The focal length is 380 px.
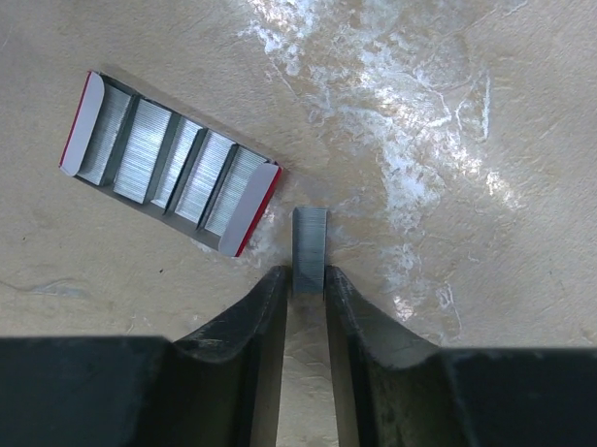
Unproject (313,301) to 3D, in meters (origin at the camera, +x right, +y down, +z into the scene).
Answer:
(0.006, 0.032, 0.155)

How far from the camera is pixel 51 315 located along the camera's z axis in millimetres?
169

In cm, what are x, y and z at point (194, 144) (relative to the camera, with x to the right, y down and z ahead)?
(-3.7, -2.8, 13.7)

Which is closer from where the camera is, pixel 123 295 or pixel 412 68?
pixel 412 68

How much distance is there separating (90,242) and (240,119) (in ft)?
0.266

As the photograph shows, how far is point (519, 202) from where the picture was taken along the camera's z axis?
0.137 m

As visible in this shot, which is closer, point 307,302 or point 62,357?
point 62,357

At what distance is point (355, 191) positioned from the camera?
14.2 centimetres

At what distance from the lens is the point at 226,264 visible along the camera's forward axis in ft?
0.507

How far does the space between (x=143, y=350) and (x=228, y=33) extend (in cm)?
12.6

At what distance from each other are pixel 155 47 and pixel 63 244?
0.088 meters

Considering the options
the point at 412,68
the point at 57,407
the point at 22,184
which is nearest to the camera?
the point at 57,407

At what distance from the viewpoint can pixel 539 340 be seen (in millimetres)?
150

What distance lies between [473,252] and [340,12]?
9.9 cm

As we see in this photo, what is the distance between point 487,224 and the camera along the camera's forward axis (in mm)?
141

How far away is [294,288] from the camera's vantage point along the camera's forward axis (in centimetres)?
15.2

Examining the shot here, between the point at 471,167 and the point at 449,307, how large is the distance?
5.6 cm

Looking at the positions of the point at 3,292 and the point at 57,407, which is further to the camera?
the point at 3,292

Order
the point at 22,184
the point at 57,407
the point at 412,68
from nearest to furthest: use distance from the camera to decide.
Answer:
the point at 57,407, the point at 412,68, the point at 22,184

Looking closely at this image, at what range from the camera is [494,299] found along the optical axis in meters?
0.147

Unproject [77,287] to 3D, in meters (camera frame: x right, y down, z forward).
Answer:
(-0.095, 0.027, 0.164)

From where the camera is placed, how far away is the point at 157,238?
155 millimetres

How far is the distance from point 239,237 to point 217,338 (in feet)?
0.212
